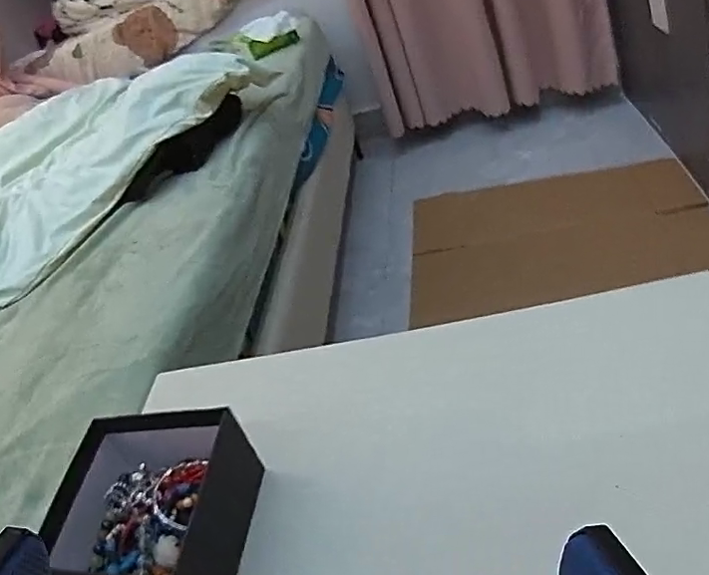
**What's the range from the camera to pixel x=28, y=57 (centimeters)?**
191.4 centimeters, roughly.

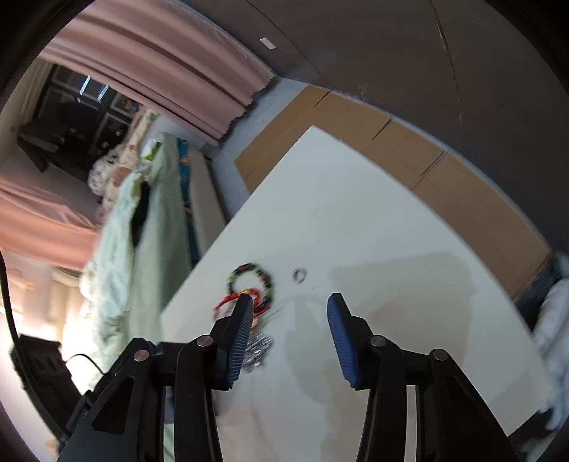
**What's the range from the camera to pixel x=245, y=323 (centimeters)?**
10.1 centimeters, roughly.

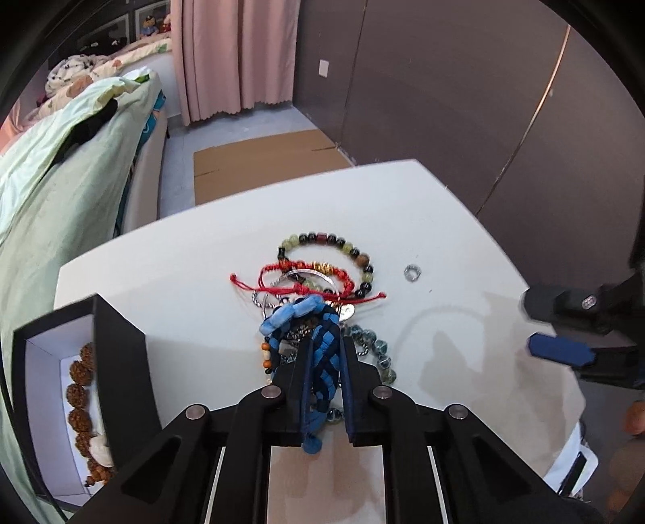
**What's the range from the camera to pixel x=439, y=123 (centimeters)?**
54.9 centimeters, roughly.

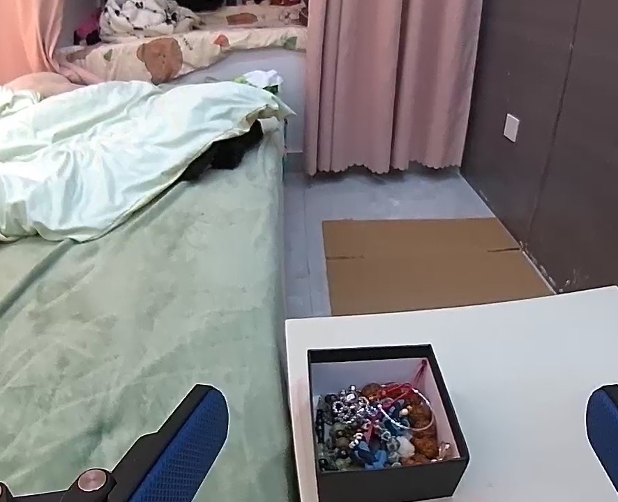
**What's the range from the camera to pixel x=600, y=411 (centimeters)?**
8.5 centimeters, roughly.

